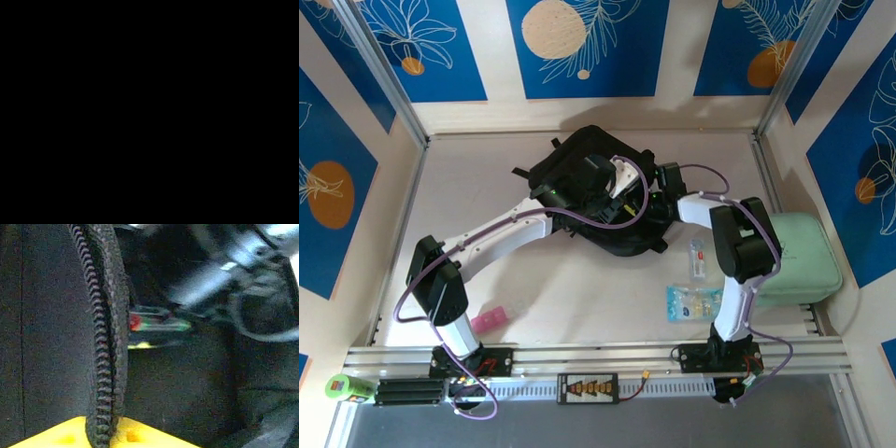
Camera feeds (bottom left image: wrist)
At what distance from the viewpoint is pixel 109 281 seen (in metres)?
0.08

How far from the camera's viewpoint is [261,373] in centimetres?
26.6

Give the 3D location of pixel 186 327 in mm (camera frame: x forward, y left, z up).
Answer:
(219, -20, 5)

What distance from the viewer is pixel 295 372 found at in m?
0.25

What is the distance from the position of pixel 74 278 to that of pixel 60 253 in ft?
0.08

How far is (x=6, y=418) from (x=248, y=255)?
0.20m

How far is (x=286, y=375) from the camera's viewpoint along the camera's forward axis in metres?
0.26

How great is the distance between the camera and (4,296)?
11.70 inches

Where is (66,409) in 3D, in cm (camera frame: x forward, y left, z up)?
(27.6, 5.9, -5.1)

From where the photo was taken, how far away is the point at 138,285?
0.663 feet

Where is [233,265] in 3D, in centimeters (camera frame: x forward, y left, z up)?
(18.0, -3.7, 3.2)

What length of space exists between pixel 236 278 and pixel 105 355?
12.0cm

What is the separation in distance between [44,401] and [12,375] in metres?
0.03

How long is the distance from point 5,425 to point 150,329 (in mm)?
144

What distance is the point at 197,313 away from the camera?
0.688 ft

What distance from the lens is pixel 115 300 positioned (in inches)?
3.29

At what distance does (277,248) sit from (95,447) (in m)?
0.13

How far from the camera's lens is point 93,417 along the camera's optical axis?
3.18 inches
